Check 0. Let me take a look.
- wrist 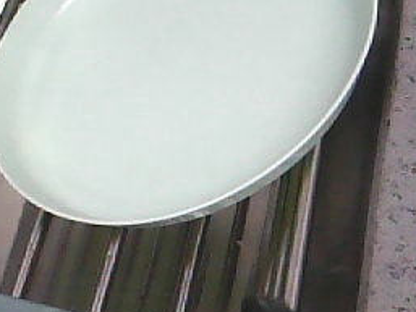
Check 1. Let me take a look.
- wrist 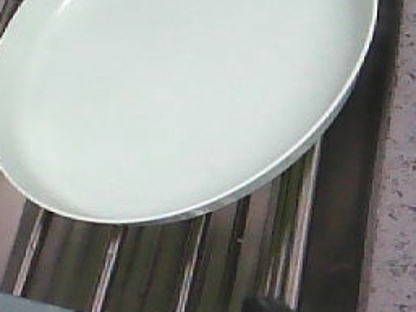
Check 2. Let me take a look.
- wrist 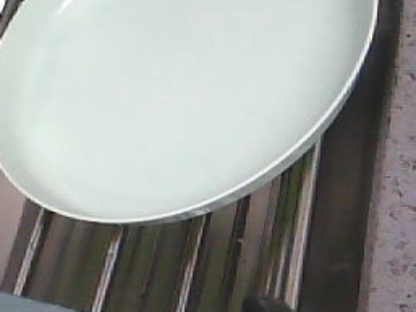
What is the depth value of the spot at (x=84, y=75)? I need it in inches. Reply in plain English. Roughly 14.6 in.
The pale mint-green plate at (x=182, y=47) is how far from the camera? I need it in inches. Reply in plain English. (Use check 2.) Its depth is about 14.4 in.
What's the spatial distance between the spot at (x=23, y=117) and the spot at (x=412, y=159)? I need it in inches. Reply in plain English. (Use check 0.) About 6.7 in.
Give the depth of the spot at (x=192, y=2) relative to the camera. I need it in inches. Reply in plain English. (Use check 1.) Roughly 14.8 in.
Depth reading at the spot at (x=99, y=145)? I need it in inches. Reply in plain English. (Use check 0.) Maybe 13.6 in.
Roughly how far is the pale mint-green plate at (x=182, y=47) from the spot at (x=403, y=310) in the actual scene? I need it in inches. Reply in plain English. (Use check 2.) I'd say 6.4 in.
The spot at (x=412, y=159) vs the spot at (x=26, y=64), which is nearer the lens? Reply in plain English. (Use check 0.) The spot at (x=412, y=159) is nearer.
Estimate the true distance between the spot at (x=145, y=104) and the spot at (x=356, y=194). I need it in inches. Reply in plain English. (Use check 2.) Roughly 4.2 in in a straight line.
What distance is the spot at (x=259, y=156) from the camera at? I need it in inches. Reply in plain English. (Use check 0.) It's about 11.9 in away.
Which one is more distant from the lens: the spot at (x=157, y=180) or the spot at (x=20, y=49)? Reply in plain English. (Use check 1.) I think the spot at (x=20, y=49).
